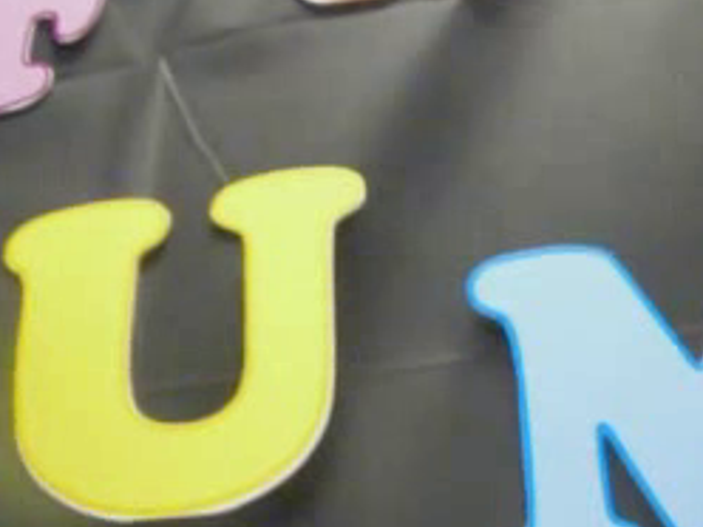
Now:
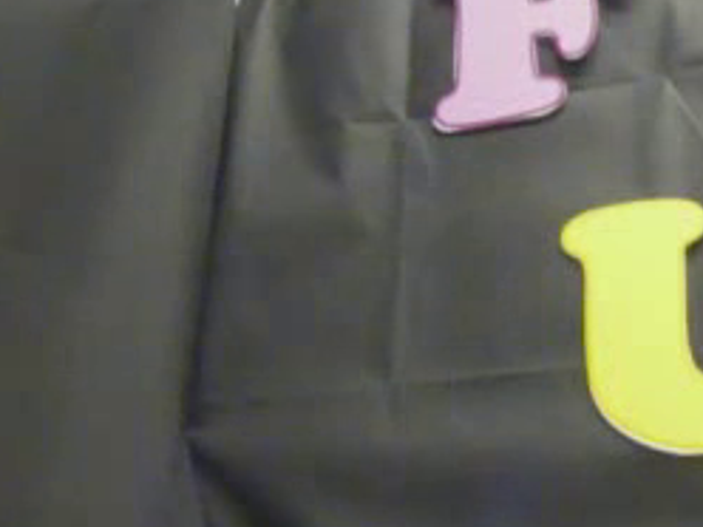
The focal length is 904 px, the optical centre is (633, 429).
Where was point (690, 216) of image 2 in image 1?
[151, 218]
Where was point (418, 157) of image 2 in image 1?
out of view
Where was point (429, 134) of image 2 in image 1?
out of view
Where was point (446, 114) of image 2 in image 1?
out of view
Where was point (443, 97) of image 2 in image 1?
out of view
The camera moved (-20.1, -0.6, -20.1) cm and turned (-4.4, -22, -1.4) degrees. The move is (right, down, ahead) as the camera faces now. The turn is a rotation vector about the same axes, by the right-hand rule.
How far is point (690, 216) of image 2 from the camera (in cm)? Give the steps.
Same point in image 1: (151, 218)
Lens distortion: too large to triangulate
Estimated depth ≈ 100.4 cm
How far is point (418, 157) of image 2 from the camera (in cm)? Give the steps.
Same point in image 1: out of view, so can't triangulate
Estimated depth ≈ 111.3 cm
